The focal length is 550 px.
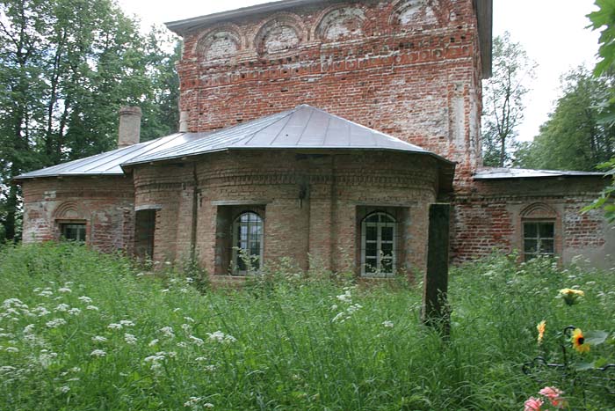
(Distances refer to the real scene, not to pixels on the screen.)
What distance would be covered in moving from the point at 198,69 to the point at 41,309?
38.6 ft

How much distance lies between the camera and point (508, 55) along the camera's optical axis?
3011cm

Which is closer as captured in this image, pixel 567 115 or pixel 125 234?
pixel 125 234

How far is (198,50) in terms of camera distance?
50.6 ft

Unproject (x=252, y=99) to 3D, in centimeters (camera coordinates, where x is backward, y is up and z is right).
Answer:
(-1462, 278, -145)

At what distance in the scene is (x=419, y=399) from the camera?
11.4ft

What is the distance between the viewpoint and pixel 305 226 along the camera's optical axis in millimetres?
9781

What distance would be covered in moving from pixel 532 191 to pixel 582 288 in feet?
22.5

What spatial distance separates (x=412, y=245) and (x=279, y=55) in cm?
683

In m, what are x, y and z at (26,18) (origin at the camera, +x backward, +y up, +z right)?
(-20.52, 6.94, -10.40)

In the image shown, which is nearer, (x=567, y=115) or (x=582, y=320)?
(x=582, y=320)

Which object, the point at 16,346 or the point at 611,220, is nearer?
the point at 611,220

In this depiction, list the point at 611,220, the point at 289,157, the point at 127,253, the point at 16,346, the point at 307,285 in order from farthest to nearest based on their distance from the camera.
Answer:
the point at 127,253, the point at 289,157, the point at 307,285, the point at 16,346, the point at 611,220

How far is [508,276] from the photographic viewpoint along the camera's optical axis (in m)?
5.62

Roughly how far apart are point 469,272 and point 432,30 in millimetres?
6804

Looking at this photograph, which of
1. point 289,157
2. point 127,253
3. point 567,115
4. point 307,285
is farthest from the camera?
point 567,115

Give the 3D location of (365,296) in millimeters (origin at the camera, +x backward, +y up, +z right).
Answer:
(-7098, -1160, 749)

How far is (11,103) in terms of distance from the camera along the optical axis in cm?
1962

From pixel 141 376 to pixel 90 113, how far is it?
64.5 feet

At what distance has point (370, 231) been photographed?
10242mm

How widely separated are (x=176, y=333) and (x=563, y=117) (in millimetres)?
24946

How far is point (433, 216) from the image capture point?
4.24 meters

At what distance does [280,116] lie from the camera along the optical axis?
1241cm
